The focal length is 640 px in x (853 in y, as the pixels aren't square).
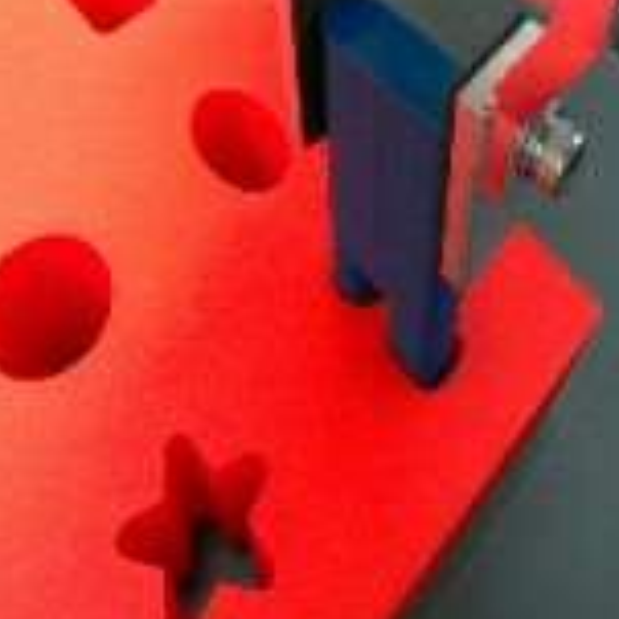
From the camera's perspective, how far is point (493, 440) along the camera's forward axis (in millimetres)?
166

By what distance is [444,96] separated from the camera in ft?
0.39

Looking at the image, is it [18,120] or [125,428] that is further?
[18,120]

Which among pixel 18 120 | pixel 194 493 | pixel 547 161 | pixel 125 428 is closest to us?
pixel 547 161

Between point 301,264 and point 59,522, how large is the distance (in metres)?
0.08

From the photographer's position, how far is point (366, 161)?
0.14 meters

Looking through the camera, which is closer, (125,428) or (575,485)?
(125,428)

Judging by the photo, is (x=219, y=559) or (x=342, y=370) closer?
(x=342, y=370)

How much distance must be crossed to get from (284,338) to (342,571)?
0.05 metres

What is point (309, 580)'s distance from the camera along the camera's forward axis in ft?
0.49

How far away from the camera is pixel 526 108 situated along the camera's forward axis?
0.332 ft

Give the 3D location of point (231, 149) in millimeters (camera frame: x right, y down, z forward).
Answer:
(-27, -42, 227)

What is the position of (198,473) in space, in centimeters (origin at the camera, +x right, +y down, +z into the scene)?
(-2.9, 3.3, 17.5)

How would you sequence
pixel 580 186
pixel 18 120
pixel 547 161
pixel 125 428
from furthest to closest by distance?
pixel 580 186, pixel 18 120, pixel 125 428, pixel 547 161

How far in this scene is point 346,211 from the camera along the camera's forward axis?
6.22 inches

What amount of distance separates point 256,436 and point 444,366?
0.180 ft

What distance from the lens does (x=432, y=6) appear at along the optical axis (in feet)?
1.01

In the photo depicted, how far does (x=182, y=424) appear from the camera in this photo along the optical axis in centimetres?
16.6

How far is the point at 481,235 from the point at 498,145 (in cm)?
2.2

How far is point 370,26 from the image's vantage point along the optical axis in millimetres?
130

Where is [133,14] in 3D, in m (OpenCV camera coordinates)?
(-0.067, -0.085, 0.252)

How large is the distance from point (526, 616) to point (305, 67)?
0.14 meters

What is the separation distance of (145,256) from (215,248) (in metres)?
0.02
